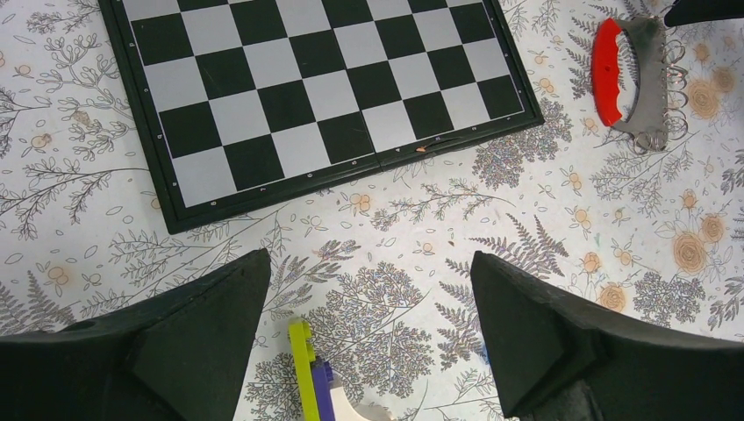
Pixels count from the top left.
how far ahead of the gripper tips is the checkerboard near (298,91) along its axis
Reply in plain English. The forward distance from the fingertips along the tool axis to the checkerboard is 176 mm.
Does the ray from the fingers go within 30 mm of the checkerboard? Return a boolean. false
